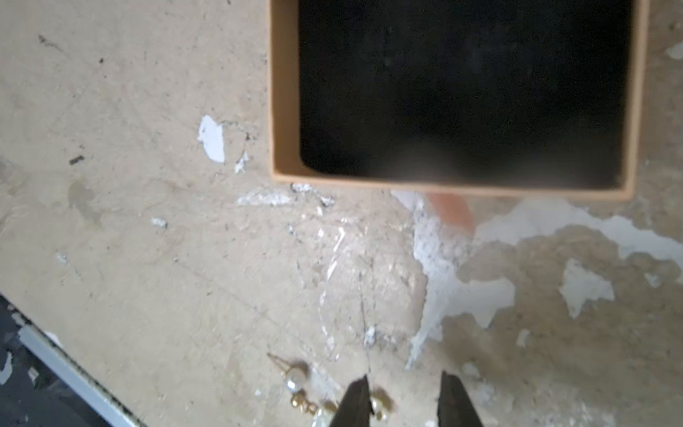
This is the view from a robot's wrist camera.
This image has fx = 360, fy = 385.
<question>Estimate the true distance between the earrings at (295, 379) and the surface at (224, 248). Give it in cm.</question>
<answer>5.5 cm</answer>
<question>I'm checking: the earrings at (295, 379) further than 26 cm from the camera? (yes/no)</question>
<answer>No</answer>
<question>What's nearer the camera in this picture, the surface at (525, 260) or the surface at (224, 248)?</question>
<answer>The surface at (525, 260) is closer.</answer>
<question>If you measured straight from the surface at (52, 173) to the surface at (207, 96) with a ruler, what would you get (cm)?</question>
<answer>Approximately 9.2 cm.</answer>
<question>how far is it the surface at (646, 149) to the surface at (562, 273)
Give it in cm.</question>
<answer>Roughly 4.2 cm.</answer>
